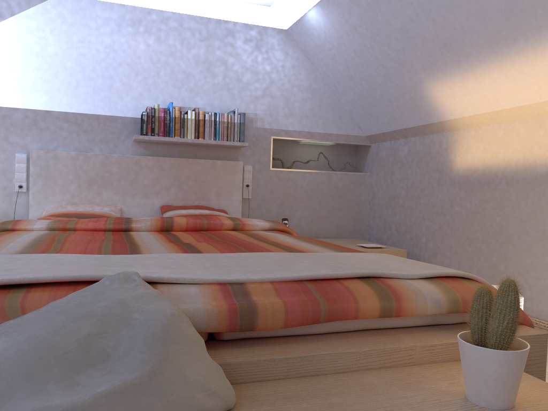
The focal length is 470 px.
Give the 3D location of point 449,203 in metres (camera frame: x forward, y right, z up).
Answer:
(3.53, 1.31, 0.02)

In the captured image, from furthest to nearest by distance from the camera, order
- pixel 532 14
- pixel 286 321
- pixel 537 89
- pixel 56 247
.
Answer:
pixel 537 89
pixel 532 14
pixel 56 247
pixel 286 321

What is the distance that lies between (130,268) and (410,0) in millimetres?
2479

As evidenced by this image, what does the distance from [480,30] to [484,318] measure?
2.19 meters

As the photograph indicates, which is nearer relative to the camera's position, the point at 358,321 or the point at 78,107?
the point at 358,321

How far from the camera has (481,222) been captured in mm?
3230

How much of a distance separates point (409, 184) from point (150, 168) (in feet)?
7.06

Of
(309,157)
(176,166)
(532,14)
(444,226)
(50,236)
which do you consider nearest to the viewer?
(50,236)

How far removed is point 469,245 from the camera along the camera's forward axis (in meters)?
3.34

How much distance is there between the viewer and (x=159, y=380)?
0.82m

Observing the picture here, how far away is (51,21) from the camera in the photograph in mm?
3644

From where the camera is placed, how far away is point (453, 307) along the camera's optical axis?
1.38m

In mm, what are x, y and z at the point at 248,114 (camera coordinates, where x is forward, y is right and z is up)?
(4187, -224, 805)

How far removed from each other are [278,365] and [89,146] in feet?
10.4

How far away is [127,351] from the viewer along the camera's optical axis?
0.86m

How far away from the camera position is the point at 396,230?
4169 millimetres

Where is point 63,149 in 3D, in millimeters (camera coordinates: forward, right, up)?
(3708, -1641, 437)

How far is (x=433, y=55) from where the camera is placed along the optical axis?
3.11m

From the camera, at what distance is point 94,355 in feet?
2.76

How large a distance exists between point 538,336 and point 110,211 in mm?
3091

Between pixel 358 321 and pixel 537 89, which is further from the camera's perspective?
pixel 537 89

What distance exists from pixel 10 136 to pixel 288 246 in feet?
8.47

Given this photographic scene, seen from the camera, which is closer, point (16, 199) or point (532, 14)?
point (532, 14)
